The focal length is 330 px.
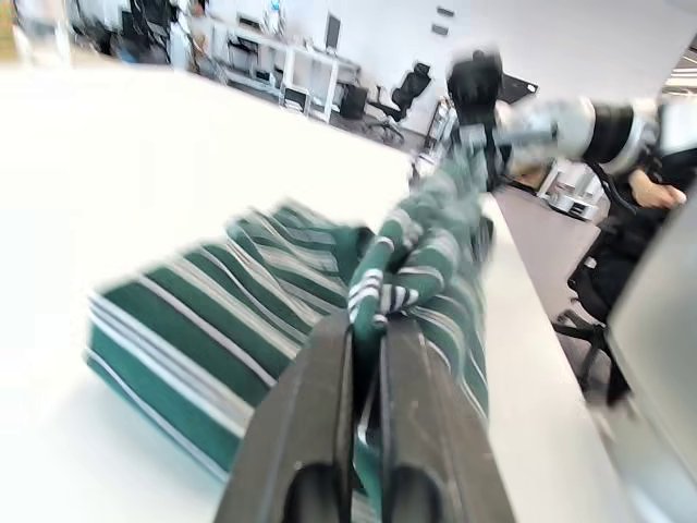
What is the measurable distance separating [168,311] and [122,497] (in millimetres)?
66

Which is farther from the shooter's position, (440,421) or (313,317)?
(313,317)

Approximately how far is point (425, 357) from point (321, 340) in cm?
2.3

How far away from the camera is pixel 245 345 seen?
0.13 meters

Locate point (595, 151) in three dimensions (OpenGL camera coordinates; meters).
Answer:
(0.266, 0.148, -0.368)

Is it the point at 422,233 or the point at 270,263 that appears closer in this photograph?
the point at 422,233

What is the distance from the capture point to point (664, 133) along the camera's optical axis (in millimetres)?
348

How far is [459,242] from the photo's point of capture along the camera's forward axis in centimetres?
11.5

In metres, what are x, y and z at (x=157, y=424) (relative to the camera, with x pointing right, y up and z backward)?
(-0.073, -0.052, -0.122)

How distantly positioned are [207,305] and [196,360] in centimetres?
2.4

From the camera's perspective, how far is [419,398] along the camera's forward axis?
0.06 meters

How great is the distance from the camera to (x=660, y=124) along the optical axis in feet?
1.15

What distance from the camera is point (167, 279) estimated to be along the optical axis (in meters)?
0.14

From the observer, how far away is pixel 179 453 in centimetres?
12.0

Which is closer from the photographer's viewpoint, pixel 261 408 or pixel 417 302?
pixel 261 408

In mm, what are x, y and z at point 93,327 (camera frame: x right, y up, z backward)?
(-110, -18, -138)

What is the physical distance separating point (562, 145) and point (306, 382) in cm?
40.3

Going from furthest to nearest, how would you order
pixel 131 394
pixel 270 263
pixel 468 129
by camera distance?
1. pixel 468 129
2. pixel 270 263
3. pixel 131 394

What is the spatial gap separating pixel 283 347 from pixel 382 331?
2.73 inches

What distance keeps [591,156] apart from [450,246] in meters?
0.37

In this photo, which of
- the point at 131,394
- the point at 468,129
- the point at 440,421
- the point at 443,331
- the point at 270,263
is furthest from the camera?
the point at 468,129

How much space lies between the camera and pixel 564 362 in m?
0.26

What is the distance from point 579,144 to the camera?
13.99 inches
